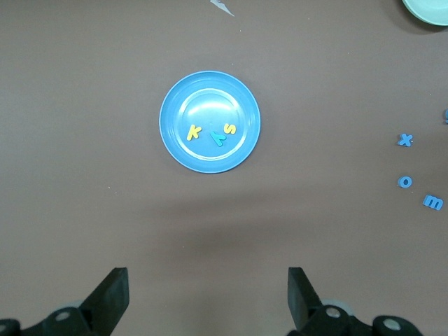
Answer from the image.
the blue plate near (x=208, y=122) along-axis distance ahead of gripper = 16 in.
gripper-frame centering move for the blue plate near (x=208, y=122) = Left 1 in, then up 5 in.
